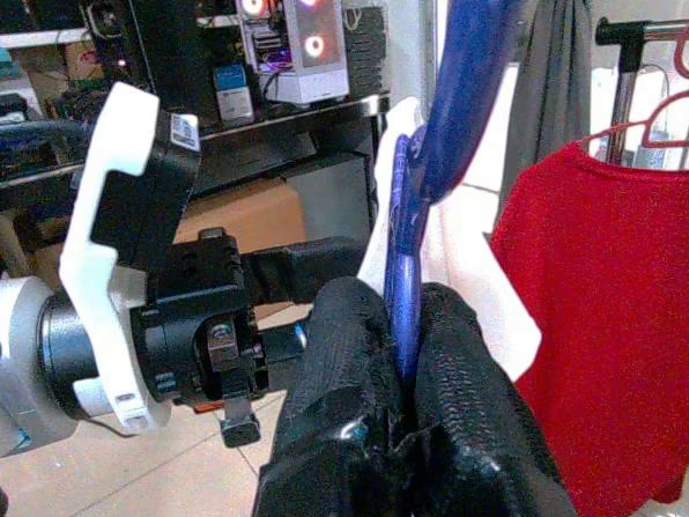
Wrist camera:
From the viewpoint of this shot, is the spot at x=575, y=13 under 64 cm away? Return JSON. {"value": false}
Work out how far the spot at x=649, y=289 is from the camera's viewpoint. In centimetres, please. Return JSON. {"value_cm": 55.2}
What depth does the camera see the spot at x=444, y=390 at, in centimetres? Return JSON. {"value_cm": 6.2}
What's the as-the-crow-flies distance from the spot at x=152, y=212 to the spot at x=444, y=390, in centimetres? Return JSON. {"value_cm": 10.2}
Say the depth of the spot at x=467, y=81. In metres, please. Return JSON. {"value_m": 0.056}
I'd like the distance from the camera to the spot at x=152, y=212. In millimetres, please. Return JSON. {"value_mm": 131}
